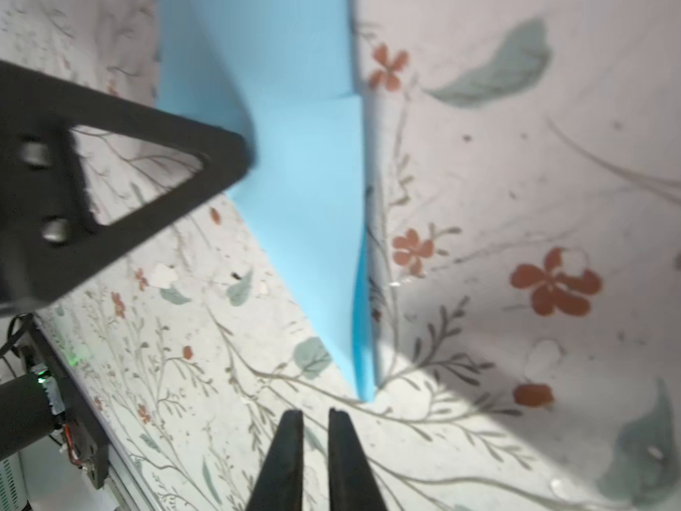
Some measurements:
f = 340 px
The TCP must translate sideways to align with the blue paper seen at (255, 73), by 0.02 m to the left.
The blue paper seen at (255, 73) sits 0.13 m from the camera.
To point straight at the blue paper seen at (255, 73), the robot's hand shifts in its camera picture up.
